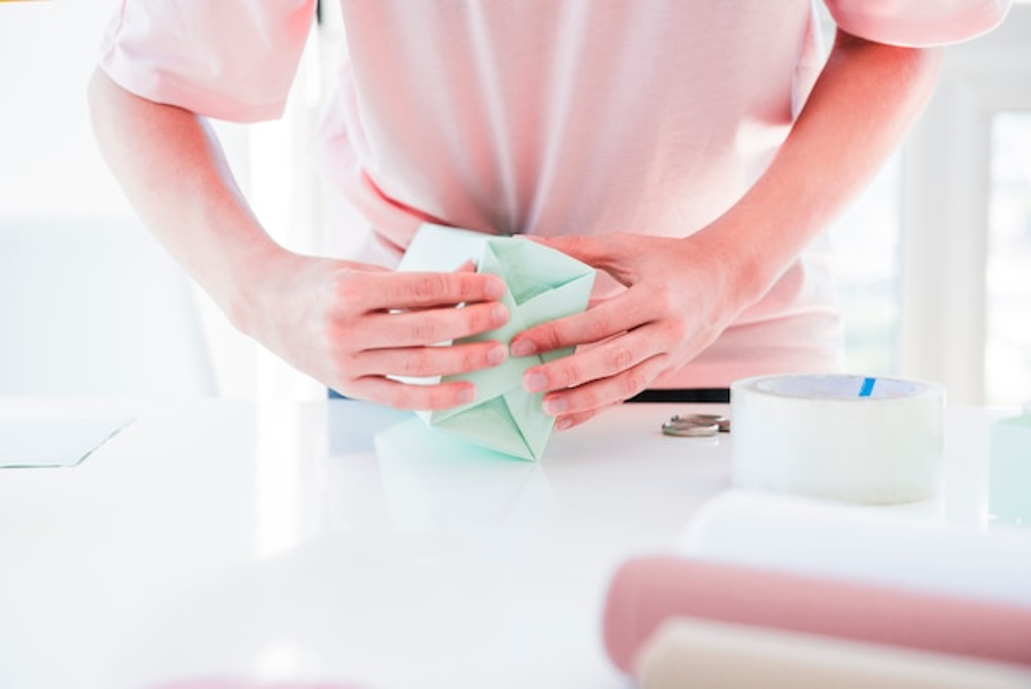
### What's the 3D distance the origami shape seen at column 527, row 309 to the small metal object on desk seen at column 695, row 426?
about 0.16 meters

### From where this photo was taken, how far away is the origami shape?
about 1.14 meters

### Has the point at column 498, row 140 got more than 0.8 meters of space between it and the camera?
yes

